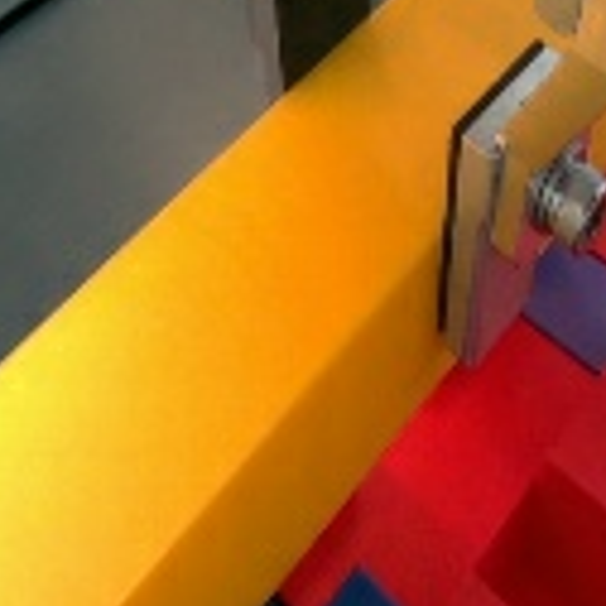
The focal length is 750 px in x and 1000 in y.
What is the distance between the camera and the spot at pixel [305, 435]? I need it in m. 0.114 metres
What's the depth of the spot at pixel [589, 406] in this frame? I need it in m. 0.207 metres
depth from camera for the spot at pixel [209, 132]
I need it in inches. 14.7 inches
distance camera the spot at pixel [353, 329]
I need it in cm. 11.2 centimetres
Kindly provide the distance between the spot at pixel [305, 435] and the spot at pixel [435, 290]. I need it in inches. 1.2 inches
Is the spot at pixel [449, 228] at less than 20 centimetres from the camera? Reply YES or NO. YES
